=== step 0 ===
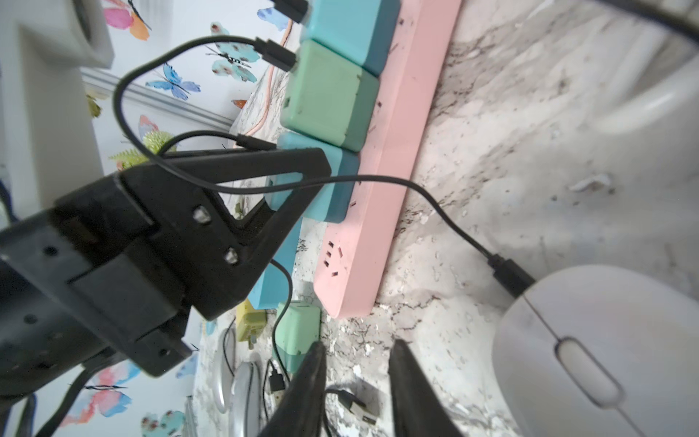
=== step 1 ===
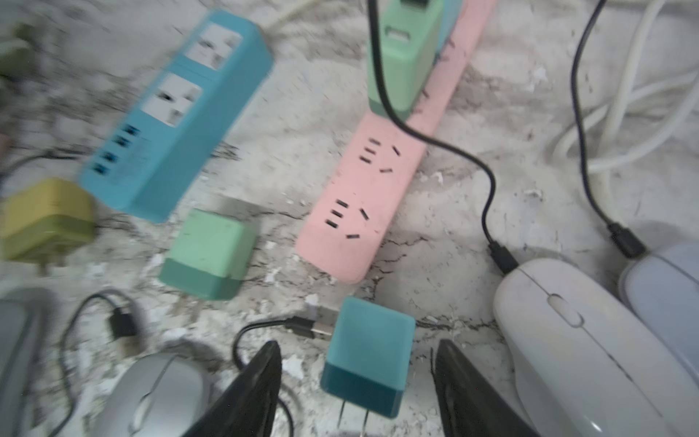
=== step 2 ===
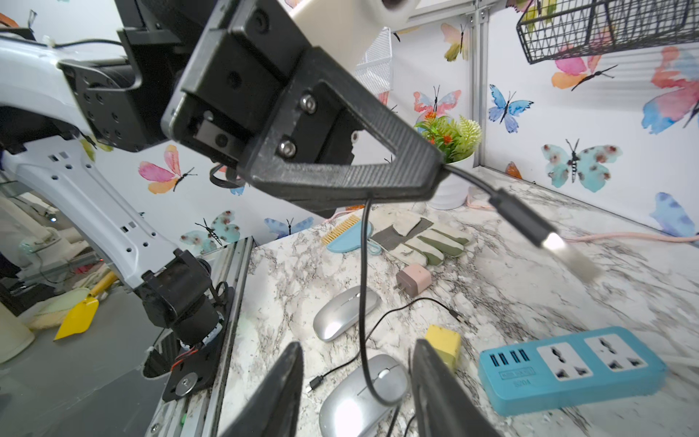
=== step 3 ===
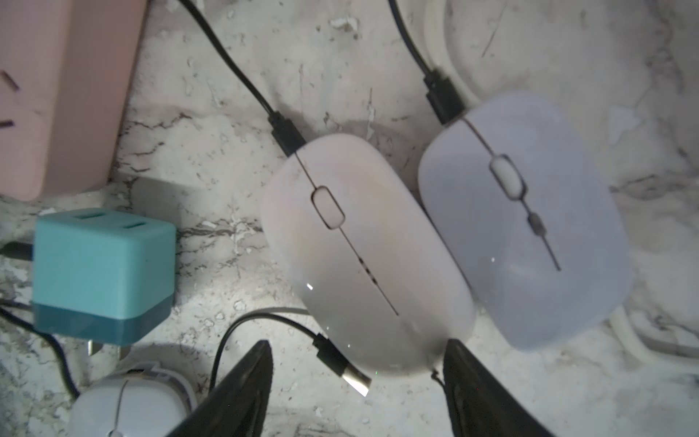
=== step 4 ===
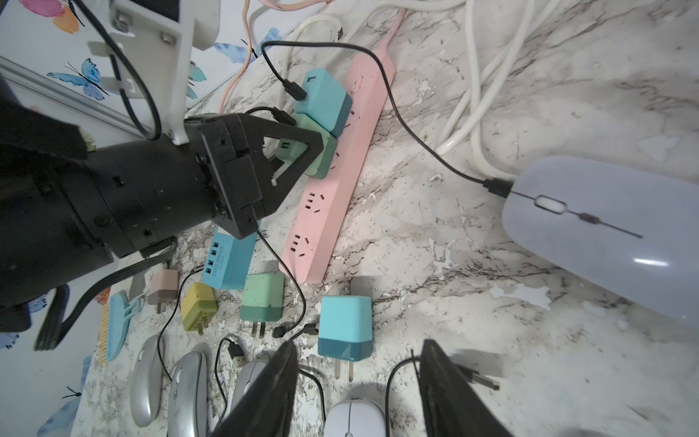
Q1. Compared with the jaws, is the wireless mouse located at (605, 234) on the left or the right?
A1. right

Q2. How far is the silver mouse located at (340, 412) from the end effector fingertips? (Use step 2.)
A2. about 23.1 centimeters

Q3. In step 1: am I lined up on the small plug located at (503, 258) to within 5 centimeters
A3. no

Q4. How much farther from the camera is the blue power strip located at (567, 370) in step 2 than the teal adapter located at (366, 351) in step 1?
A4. 12.1 centimeters

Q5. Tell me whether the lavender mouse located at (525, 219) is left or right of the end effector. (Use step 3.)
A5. right

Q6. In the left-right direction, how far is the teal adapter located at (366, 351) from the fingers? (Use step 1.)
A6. right by 0.7 centimeters

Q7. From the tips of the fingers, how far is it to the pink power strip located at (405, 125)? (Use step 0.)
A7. about 11.0 centimeters

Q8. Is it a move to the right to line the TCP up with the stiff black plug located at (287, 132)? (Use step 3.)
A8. no

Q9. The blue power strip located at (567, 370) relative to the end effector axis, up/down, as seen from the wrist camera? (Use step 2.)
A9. down by 14.8 centimeters

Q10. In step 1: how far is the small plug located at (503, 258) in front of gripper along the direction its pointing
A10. about 5.9 centimeters

